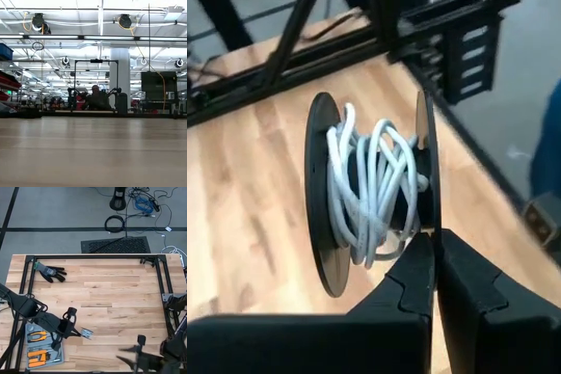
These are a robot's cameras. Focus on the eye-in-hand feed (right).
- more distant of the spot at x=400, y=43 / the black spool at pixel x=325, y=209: The spot at x=400, y=43
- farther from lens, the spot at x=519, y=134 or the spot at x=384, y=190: The spot at x=519, y=134
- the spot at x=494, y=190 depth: 16.6in
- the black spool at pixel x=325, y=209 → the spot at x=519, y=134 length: 53.7in
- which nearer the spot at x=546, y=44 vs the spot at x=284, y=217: The spot at x=284, y=217
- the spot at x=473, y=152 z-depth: 18.3in
